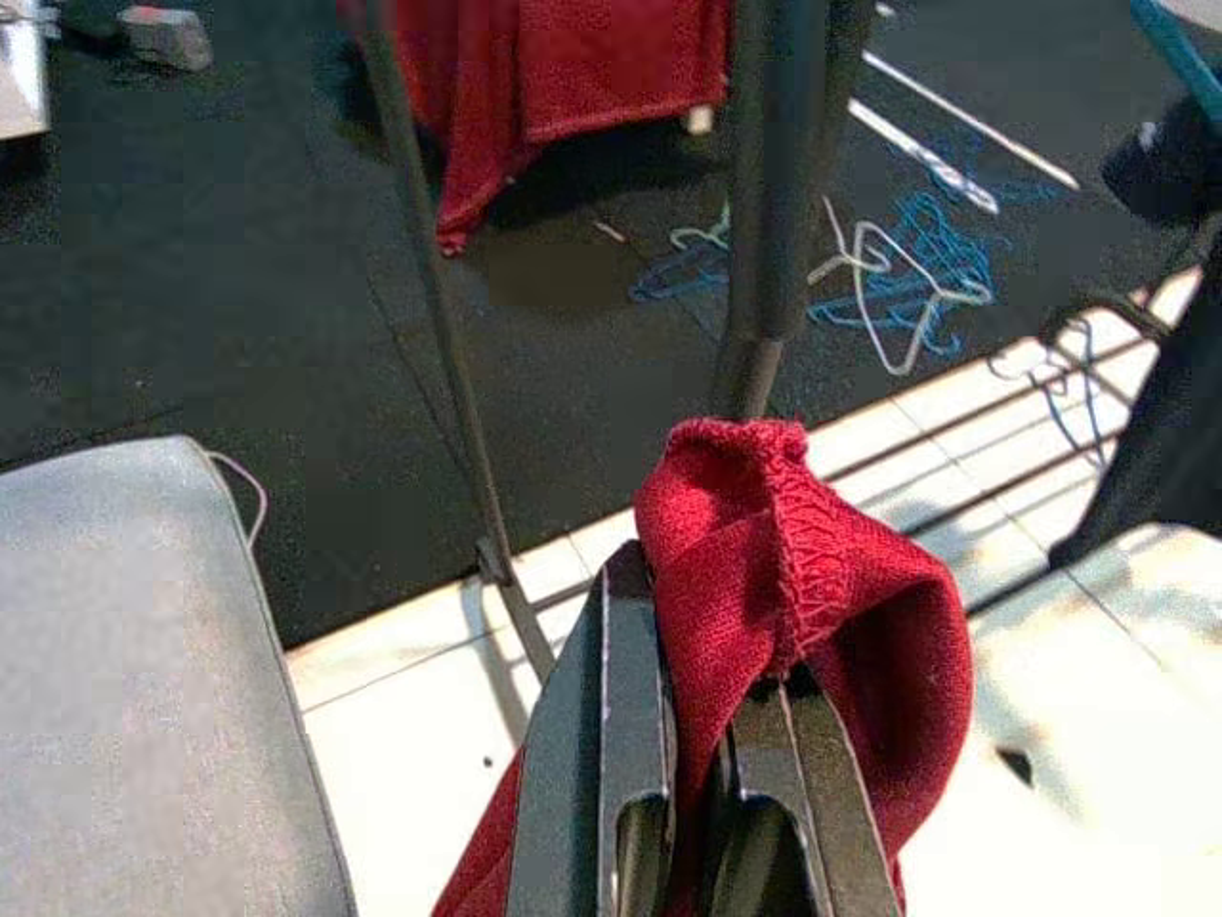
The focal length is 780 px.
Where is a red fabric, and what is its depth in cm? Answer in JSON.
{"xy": [774, 574], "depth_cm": 7.4}
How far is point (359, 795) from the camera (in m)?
0.79
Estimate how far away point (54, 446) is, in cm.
109.2
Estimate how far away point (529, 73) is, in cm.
120.2
